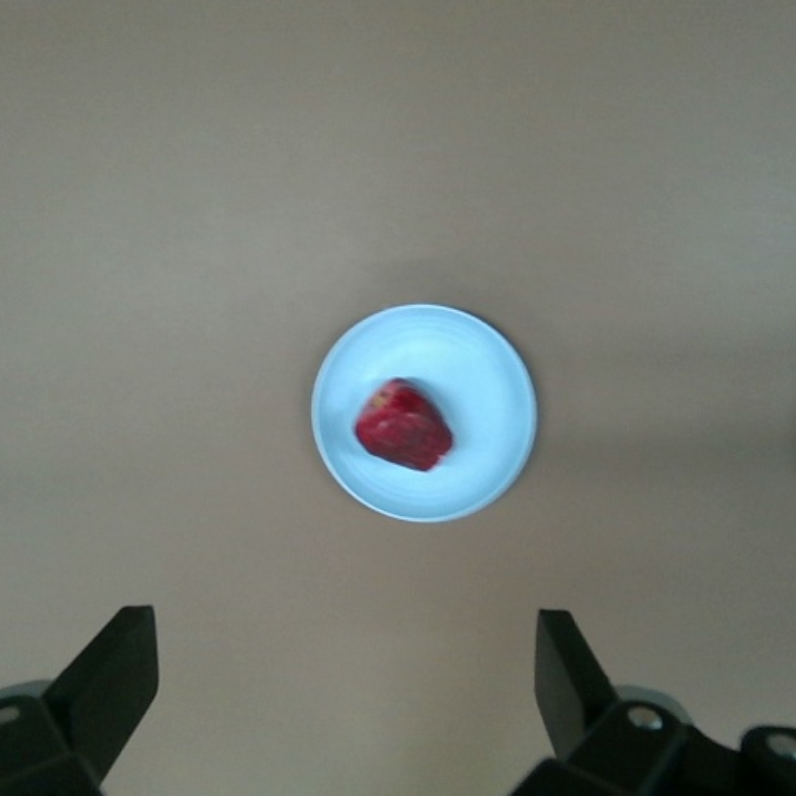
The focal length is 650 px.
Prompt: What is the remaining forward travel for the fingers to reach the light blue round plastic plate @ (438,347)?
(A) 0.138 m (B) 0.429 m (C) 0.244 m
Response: B

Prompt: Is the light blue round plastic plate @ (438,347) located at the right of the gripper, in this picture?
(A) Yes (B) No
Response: A

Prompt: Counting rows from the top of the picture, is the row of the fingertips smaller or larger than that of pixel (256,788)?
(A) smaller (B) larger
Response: A

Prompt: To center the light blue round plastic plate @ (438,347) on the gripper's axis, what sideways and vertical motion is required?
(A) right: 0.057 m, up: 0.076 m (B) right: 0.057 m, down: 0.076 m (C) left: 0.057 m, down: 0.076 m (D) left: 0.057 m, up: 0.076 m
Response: A

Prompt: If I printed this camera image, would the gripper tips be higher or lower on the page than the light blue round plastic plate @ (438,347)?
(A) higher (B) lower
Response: B

